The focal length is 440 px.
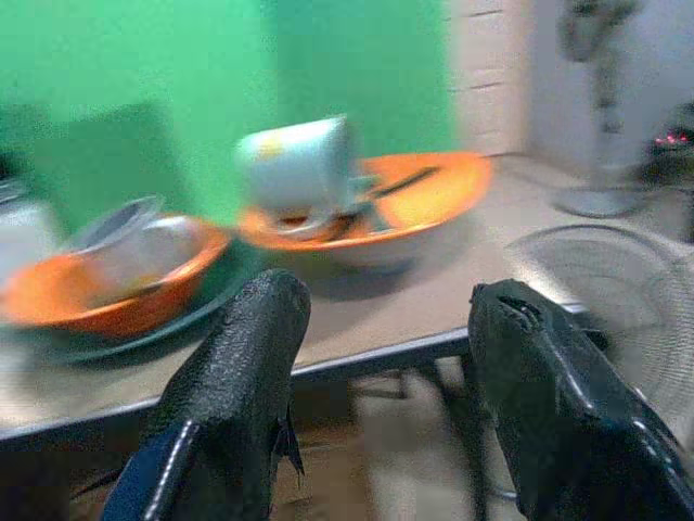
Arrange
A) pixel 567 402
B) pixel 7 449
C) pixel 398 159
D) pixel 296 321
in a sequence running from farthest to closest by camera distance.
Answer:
1. pixel 398 159
2. pixel 7 449
3. pixel 296 321
4. pixel 567 402

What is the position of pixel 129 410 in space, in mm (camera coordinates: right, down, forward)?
(-153, 102, 301)

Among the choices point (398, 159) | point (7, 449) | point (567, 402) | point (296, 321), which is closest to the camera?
point (567, 402)

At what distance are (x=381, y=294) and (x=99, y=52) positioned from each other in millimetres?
424

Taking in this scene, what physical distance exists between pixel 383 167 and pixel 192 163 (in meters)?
0.249

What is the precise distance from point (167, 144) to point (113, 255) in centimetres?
23.8

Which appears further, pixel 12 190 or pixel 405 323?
pixel 12 190

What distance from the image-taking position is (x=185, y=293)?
1.197 ft

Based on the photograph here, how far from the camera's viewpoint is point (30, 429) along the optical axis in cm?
30.1

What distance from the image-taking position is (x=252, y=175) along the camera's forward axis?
0.347 metres

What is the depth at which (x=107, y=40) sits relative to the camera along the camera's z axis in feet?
1.609

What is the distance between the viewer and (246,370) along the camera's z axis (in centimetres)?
6.4

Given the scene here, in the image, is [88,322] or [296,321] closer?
[296,321]

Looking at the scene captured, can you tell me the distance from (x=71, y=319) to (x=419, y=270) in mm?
276

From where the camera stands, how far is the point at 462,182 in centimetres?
38.9

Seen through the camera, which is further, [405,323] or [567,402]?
[405,323]

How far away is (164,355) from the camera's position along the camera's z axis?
1.126 ft

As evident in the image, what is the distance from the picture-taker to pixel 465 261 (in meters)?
0.402

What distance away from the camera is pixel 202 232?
1.217 feet

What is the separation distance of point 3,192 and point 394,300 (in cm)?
43.6

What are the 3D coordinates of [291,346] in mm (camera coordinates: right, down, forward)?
(-12, 16, 84)

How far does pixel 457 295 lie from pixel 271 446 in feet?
0.982

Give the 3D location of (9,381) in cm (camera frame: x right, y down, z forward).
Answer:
(-27.5, 9.6, 35.1)
